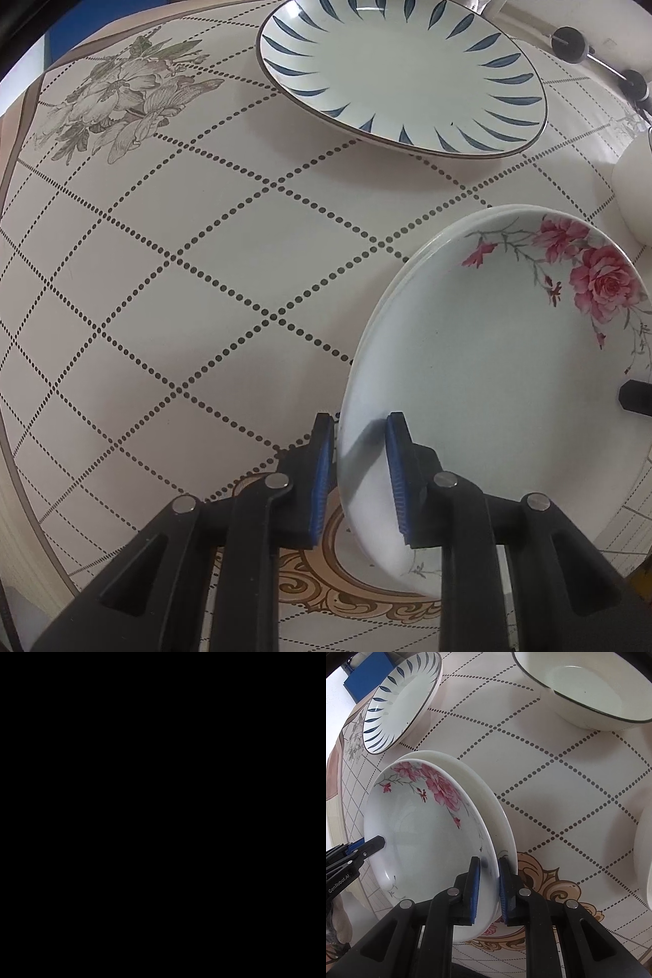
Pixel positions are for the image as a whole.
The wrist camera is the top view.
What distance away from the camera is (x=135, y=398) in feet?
0.46

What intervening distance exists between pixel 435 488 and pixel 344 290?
3.90 inches

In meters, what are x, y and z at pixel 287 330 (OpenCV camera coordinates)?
(-0.018, 0.002, 0.144)

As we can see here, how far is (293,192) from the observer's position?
14.3cm

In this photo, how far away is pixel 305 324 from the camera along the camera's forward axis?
14.4cm

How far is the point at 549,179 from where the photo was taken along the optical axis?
14.7cm

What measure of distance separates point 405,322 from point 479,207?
90mm

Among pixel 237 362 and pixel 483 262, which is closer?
pixel 483 262

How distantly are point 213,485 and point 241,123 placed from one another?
199 millimetres

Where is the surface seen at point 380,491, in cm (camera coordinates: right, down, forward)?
(2.1, 6.8, 11.2)

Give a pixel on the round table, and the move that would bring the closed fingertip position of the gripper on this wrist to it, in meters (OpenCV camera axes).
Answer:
(179, 281), offset (-0.086, -0.064, 0.014)

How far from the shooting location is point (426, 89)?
0.14m

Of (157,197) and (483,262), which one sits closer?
(483,262)

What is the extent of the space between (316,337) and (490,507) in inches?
4.08

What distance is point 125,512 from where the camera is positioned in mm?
141

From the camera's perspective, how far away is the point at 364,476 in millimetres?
110

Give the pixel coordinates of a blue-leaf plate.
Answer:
(400, 76)

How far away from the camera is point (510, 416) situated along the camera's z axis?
13.6cm
